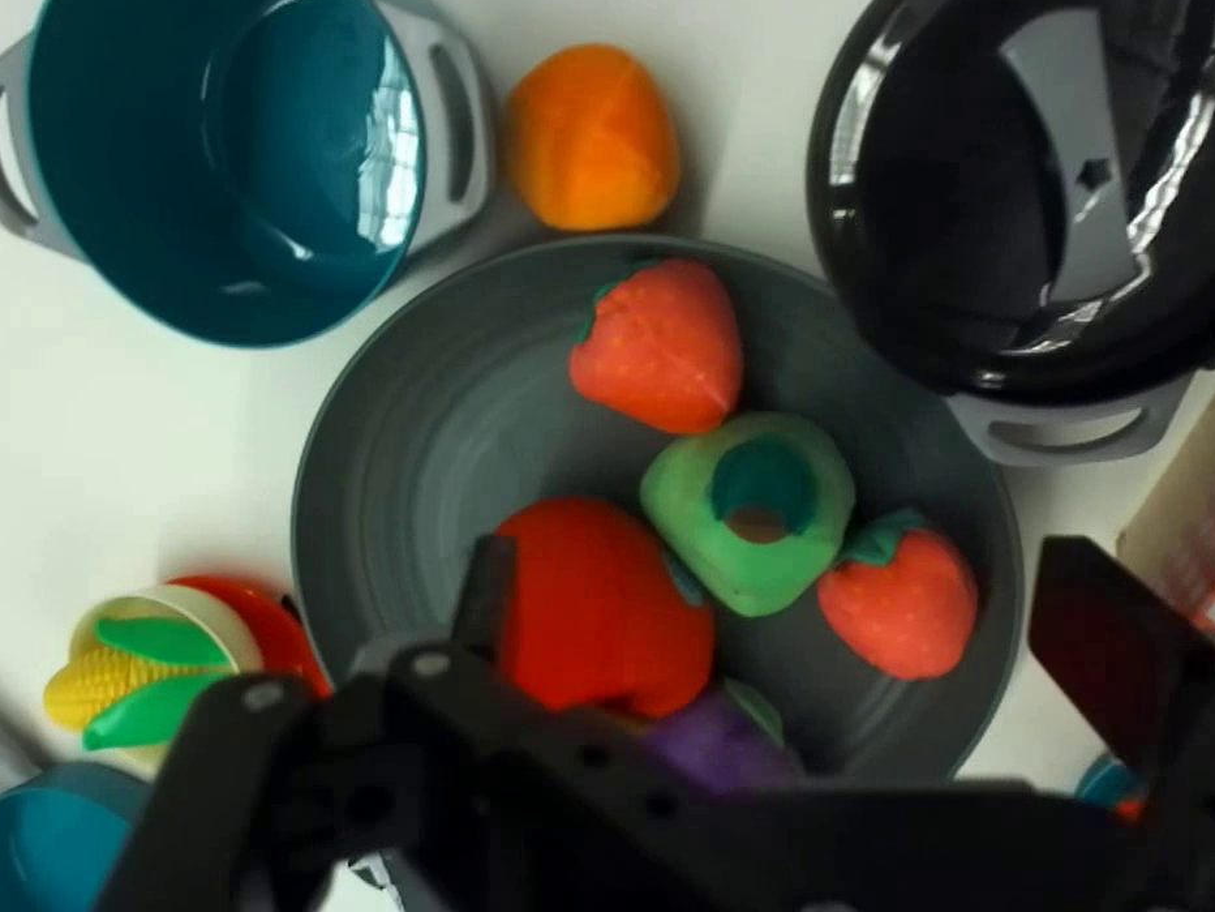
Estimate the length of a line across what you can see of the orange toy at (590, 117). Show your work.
Real size: about 5.4 cm
Edge pixels: (585, 45), (598, 231)
Apparent size = sqrt((598 - 585)^2 + (231 - 45)^2) = 186 px
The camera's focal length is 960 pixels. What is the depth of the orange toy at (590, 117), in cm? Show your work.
Depth = focal length * real size / apparent size = 960 * 5.4 / 186 = 27.9 cm
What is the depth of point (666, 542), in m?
0.314
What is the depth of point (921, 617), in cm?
29.1
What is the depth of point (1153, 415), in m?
0.239
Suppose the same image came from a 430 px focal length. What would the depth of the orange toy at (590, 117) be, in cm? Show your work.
Depth = focal length * real size / apparent size = 430 * 5.4 / 186 = 12.5 cm
